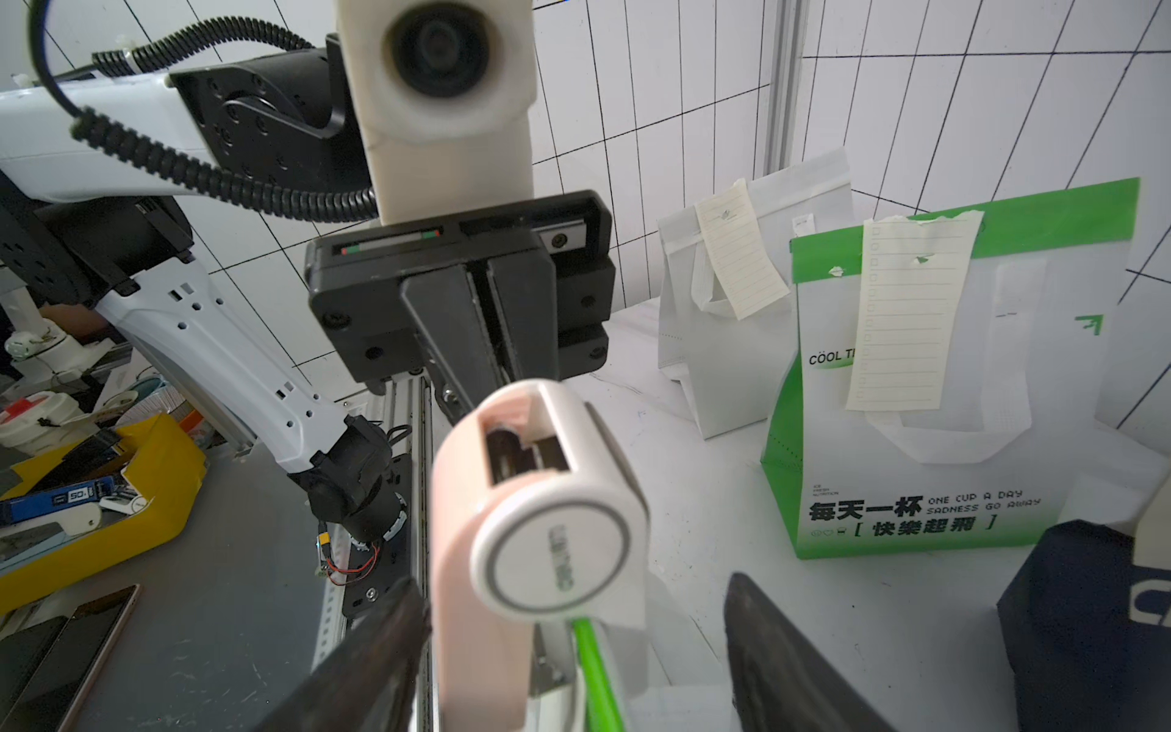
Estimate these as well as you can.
Q: For my lab report, what is the width of the lined receipt @ [916, 255]? Give it in inches. Digits only.
A: 2.6
